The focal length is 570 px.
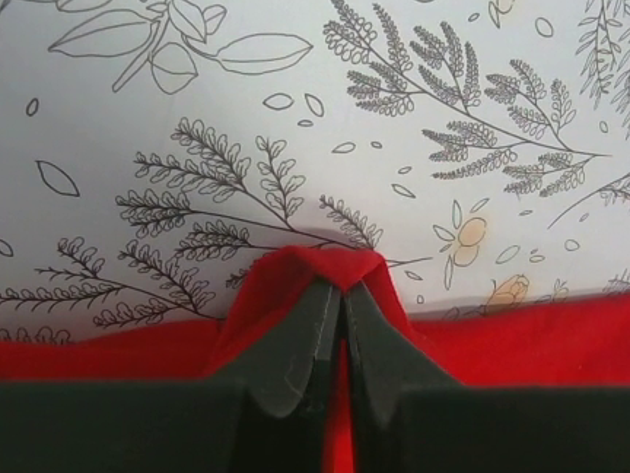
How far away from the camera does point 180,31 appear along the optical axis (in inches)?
4.26

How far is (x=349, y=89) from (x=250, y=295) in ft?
0.181

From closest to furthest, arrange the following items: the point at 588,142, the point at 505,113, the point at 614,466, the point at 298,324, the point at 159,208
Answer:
the point at 614,466, the point at 298,324, the point at 159,208, the point at 505,113, the point at 588,142

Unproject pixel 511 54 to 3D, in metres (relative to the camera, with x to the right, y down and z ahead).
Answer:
(0.051, -0.047, 0.144)

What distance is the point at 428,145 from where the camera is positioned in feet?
0.484

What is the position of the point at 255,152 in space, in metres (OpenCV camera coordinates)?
(-0.013, -0.019, 0.128)

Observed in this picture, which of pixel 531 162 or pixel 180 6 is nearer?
pixel 180 6

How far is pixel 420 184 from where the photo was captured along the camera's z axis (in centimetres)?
15.3

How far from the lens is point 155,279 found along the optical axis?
134 mm

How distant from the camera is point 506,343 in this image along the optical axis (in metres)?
0.200

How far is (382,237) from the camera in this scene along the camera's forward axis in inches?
6.18

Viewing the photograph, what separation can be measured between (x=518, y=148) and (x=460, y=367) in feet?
0.251

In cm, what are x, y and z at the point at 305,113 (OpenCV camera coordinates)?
(-0.2, -2.8, 12.8)

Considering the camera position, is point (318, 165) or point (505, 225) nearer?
point (318, 165)

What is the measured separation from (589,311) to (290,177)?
0.484 ft

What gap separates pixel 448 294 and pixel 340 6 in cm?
9.9

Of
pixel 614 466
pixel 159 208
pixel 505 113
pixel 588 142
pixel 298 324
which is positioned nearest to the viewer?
pixel 614 466

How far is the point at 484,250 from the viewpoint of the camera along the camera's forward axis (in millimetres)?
179

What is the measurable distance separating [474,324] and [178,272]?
0.342ft

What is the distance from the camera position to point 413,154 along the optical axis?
147 mm

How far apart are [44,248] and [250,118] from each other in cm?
5.0

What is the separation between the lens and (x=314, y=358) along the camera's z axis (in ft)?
0.289

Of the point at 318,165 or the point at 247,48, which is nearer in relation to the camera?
the point at 247,48
